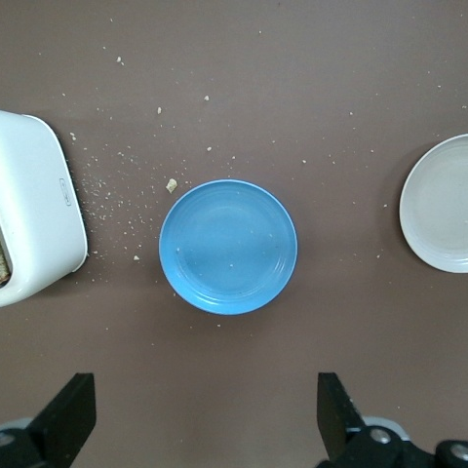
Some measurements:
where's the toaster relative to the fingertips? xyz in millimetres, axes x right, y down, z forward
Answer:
-230, -157, 239
